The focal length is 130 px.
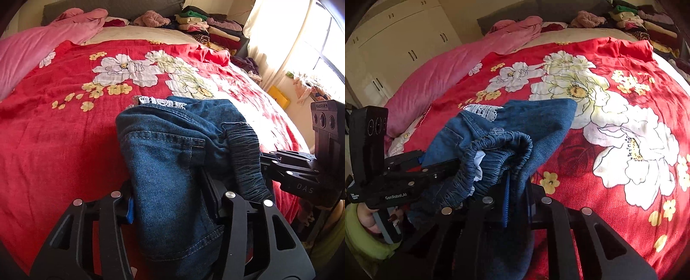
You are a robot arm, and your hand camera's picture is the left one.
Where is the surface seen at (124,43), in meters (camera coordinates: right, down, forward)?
(-0.170, -0.338, 0.366)

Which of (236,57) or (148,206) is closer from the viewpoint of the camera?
(148,206)

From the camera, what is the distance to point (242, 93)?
0.35 metres

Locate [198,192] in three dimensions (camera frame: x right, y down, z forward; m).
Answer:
(0.021, 0.044, 0.099)

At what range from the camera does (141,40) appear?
1.324 feet

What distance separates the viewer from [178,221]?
8.2 cm

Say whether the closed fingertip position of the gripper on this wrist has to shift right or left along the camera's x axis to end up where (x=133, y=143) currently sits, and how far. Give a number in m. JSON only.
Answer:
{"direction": "left", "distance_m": 0.028}

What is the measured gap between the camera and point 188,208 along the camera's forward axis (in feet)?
0.30

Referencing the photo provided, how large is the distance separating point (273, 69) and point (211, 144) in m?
1.80

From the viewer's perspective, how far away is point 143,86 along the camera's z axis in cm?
22.6

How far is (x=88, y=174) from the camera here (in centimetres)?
11.8

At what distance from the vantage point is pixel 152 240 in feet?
0.23

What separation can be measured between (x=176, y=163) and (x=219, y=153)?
0.04 metres

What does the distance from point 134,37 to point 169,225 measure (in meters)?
0.90

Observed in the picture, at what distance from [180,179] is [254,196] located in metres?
0.06

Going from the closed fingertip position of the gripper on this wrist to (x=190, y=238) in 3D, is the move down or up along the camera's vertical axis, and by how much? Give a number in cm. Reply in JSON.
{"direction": "down", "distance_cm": 4.3}

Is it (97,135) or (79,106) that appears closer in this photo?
(97,135)

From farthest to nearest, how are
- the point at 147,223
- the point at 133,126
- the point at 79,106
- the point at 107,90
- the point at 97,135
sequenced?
the point at 107,90
the point at 79,106
the point at 97,135
the point at 133,126
the point at 147,223

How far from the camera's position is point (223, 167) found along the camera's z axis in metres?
0.10

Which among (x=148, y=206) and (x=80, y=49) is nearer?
(x=148, y=206)

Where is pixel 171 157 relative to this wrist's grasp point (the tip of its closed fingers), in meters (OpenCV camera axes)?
(0.000, -0.020, -0.030)

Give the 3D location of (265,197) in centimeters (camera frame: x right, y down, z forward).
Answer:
(7.9, 5.1, 8.4)

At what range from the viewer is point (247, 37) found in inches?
50.14

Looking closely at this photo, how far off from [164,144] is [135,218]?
5.8cm

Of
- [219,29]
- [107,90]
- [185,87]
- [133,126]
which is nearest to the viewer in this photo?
[133,126]

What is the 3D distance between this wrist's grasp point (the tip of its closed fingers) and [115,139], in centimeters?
7.9

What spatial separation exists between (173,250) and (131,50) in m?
0.43
